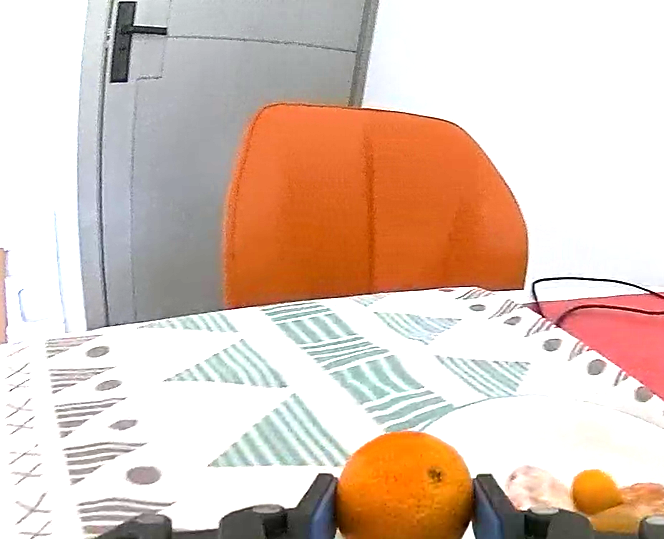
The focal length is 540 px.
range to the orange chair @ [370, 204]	764 mm
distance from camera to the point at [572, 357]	390 mm
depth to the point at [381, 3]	1577 mm
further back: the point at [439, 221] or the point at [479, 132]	the point at [479, 132]
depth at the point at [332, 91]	1657 mm
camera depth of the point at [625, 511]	215 mm
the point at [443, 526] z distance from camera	112 mm
